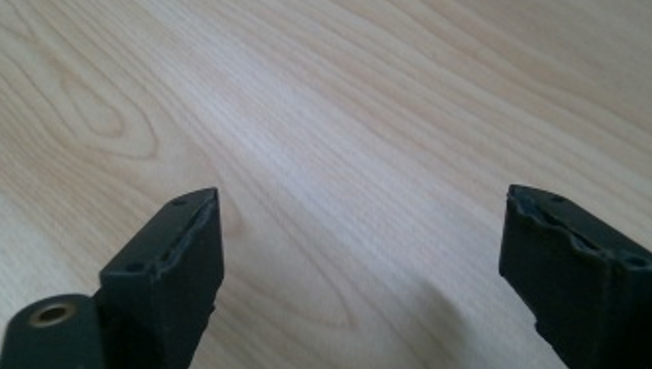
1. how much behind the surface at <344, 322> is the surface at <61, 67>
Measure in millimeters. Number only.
32
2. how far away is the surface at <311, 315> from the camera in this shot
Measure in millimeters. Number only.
112
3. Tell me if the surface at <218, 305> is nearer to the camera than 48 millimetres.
No
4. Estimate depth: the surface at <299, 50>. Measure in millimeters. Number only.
161
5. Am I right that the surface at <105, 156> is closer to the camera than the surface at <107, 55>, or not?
Yes
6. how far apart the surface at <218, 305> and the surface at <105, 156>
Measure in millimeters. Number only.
58
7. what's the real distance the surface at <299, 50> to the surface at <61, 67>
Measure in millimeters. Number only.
82
